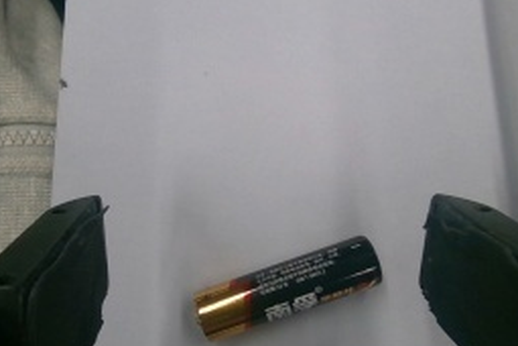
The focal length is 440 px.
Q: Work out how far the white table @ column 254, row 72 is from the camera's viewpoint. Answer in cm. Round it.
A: about 14 cm
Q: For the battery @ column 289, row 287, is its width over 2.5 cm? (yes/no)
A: no
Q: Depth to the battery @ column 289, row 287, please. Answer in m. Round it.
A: about 0.11 m
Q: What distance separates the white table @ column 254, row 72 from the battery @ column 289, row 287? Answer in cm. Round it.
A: about 7 cm
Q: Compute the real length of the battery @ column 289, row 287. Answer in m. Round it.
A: about 0.05 m
